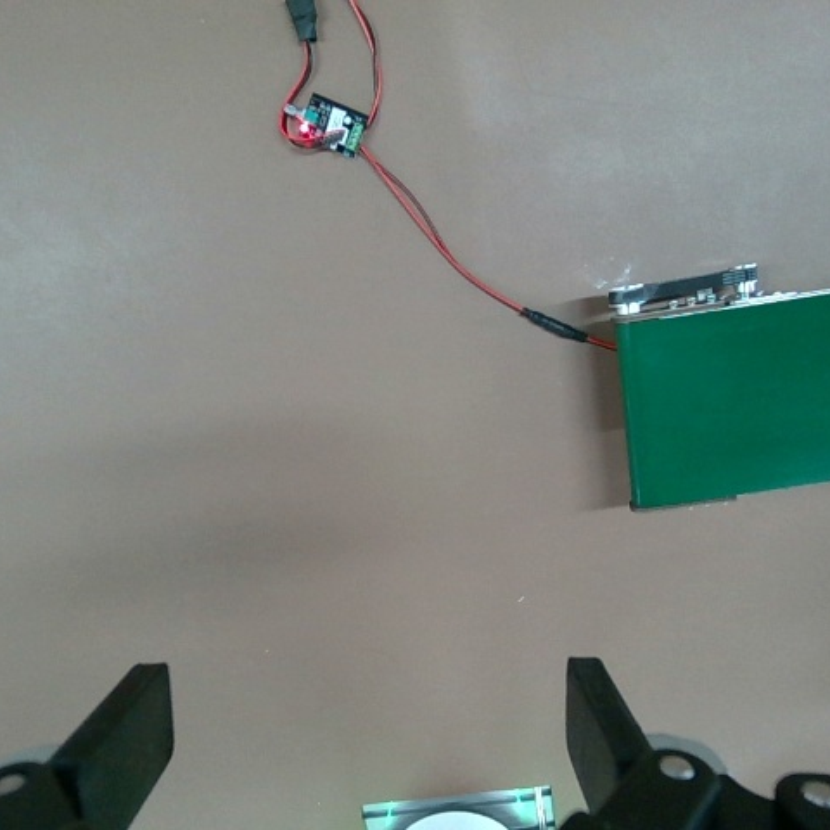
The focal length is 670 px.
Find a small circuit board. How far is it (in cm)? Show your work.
Location: (343, 125)
Opposite edges: (304, 110), (360, 138)
Span in pixels = √((360 − 304)² + (138 − 110)²) = 63 px
Real span ≈ 5.0 cm
Distance from the camera = focal length × real span / span in pixels = 670 × 5.0 / 63 = 53.2 cm
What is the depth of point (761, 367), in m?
0.506
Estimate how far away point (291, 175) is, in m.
0.552
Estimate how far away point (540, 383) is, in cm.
58.5
